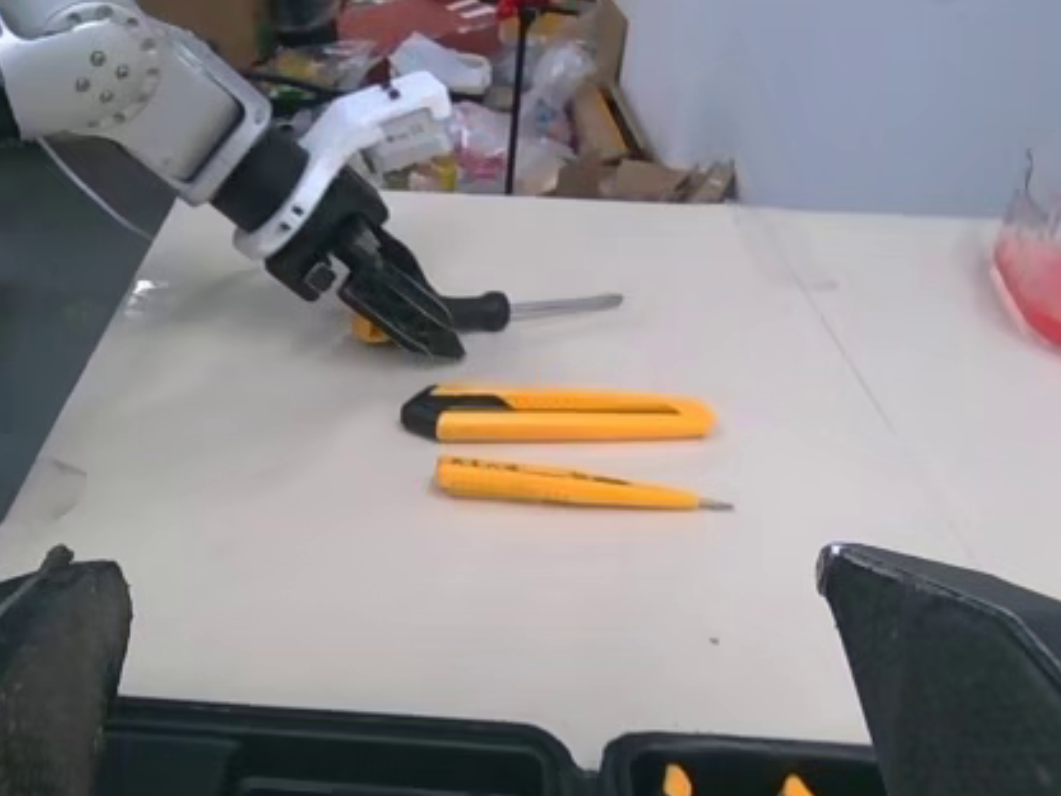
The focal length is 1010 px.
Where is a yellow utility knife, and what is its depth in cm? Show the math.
Pixel: (445, 412)
Edges: (401, 413), (712, 413)
Size in pixels = 712 - 401 = 311 px
Physical size ~ 14.1 cm
Distance = focal length * physical size / size in pixels = 1010 * 14.1 / 311 = 45.8 cm
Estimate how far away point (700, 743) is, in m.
0.280
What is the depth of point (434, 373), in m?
0.484
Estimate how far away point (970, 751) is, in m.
0.075
